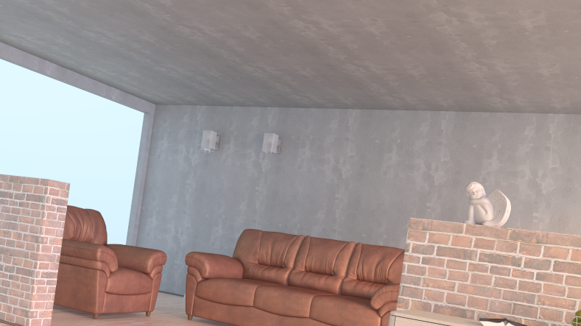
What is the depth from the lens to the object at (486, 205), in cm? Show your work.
Opposite edges: (468, 207), (511, 207)
Actual size across the view ≈ 20.8 cm
Apparent size = 511 - 468 = 43 px
Focal length ≈ 650 px
Depth = focal length * actual size / apparent size = 650 * 20.8 / 43 = 314.4 cm
